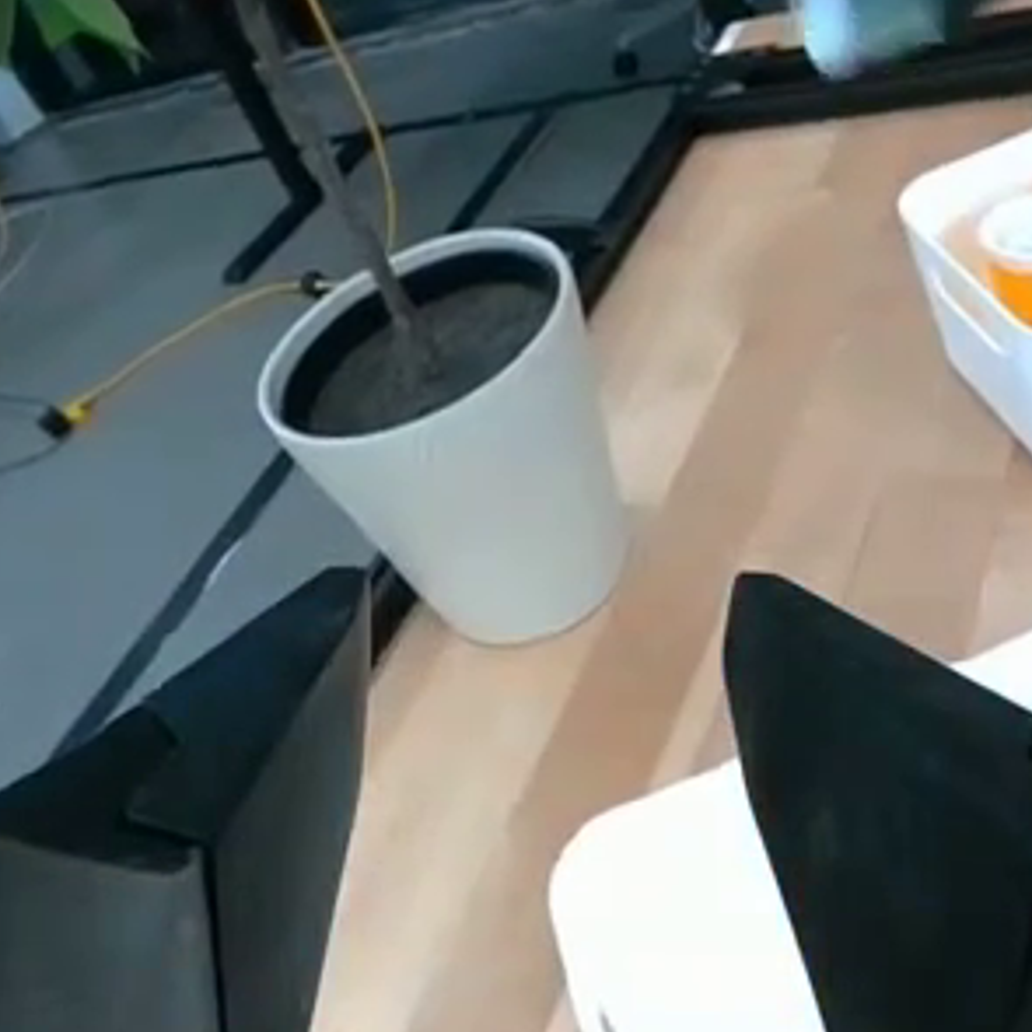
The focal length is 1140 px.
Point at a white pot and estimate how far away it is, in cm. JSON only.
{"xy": [477, 491], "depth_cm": 42.3}
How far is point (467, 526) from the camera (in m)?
0.44
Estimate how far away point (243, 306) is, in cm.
293.4
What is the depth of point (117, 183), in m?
4.14
